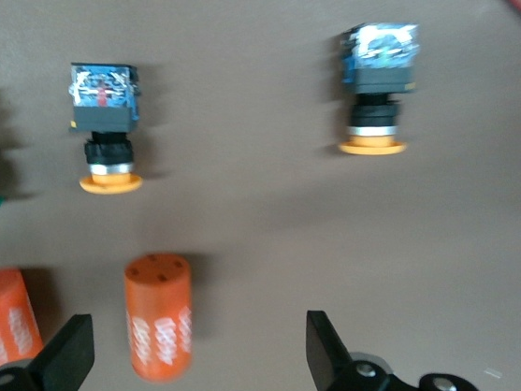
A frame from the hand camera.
- the orange cylinder seen at (156, 278) distance along gripper axis: 81 mm
- L/R of the orange cylinder seen at (156, 278) w.r.t. gripper: left
